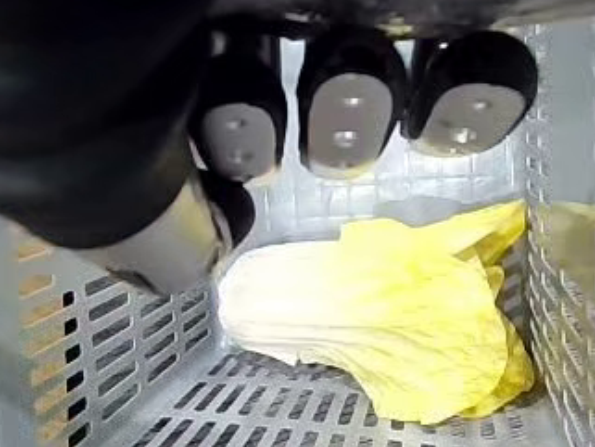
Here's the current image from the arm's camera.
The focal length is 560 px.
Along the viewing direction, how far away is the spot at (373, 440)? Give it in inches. 12.1
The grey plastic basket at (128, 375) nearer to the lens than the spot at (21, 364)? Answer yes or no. No.
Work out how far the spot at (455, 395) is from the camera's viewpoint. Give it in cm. 32.1
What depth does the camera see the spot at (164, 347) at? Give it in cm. 35.6
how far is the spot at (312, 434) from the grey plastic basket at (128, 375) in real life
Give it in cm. 11.0
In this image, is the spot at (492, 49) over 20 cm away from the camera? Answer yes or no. No.
